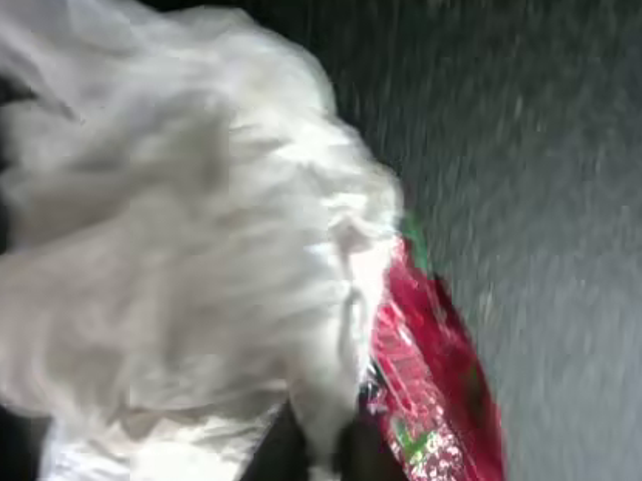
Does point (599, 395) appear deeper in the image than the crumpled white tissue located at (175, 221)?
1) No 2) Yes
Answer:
2)
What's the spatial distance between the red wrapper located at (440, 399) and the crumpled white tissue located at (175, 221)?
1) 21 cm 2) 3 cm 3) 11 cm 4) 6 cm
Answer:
4)
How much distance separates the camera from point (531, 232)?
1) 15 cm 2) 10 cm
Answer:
2)
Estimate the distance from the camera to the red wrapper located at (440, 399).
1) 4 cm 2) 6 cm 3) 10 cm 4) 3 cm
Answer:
3)
